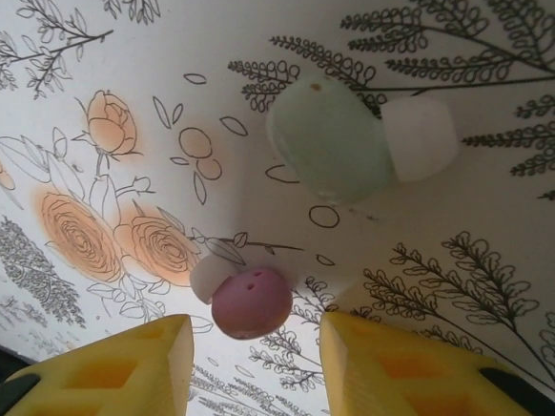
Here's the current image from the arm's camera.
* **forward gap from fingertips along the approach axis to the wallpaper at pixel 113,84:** 2 cm
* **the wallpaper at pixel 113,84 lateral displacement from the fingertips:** left: 3 cm
